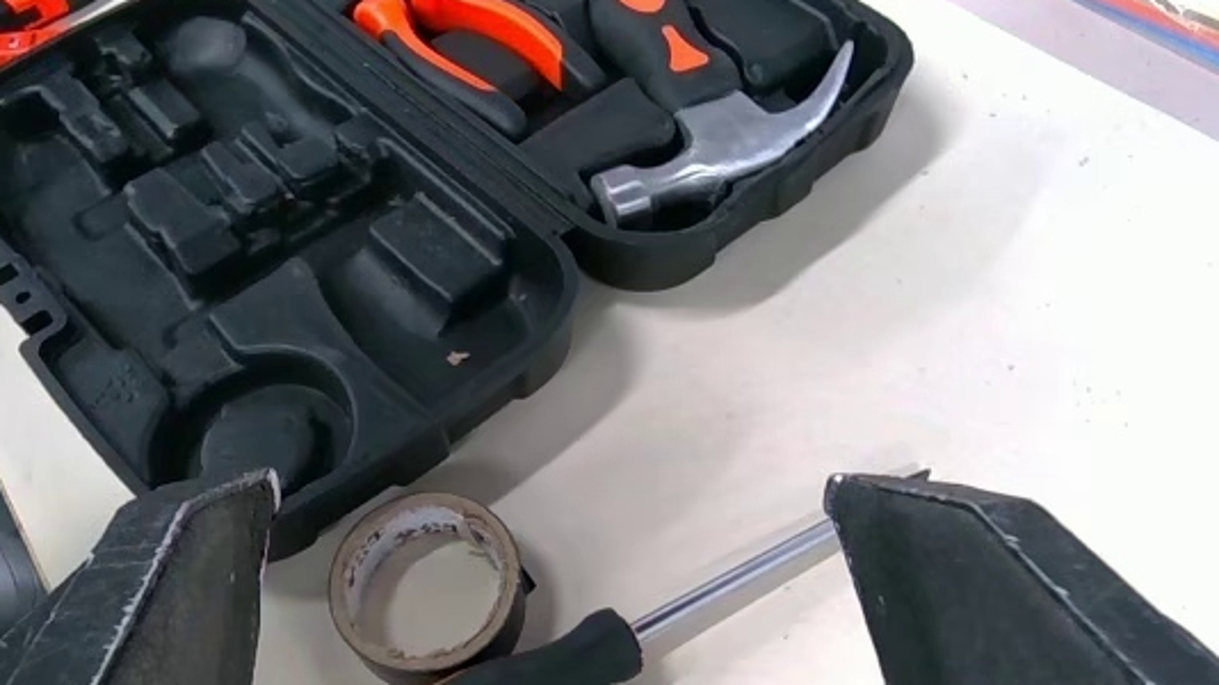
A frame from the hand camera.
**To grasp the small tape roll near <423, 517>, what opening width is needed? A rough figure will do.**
5cm

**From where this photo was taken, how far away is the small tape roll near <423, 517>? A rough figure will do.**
24cm

